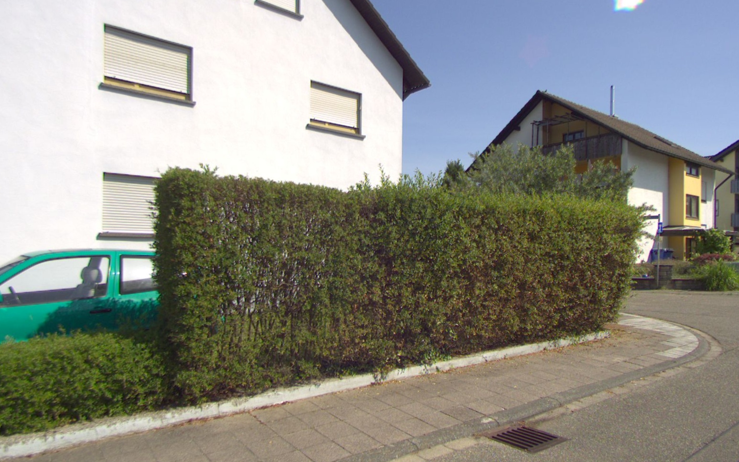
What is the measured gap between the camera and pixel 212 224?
4.00m

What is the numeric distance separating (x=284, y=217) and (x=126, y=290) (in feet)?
6.97

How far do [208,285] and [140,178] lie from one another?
21.7 ft

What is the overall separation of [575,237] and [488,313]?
185cm

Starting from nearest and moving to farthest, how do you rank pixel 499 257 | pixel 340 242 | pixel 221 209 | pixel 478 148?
pixel 221 209 < pixel 340 242 < pixel 499 257 < pixel 478 148

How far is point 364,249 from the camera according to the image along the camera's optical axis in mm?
5019

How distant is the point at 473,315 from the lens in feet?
21.1

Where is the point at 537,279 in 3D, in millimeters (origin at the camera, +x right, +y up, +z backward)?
(2412, -673, -6844)

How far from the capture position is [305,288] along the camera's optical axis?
4.69 meters

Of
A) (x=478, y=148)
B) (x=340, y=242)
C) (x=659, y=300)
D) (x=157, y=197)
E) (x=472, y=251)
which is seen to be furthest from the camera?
(x=659, y=300)

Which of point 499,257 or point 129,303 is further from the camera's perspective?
point 499,257

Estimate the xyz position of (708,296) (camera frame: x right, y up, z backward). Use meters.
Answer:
(11.41, -2.14, -16.22)

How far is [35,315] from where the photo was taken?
4.36 metres

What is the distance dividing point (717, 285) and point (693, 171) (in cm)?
1166

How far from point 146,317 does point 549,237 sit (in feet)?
17.7

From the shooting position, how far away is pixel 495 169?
9975mm

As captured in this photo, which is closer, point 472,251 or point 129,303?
point 129,303

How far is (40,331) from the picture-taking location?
4375 mm

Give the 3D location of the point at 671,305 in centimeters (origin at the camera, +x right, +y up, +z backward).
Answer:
(863, -205, -1375)

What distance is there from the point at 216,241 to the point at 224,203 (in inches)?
13.3

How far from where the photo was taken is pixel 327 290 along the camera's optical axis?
4664 mm

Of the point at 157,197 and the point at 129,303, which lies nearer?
the point at 157,197

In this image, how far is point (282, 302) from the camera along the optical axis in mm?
4663
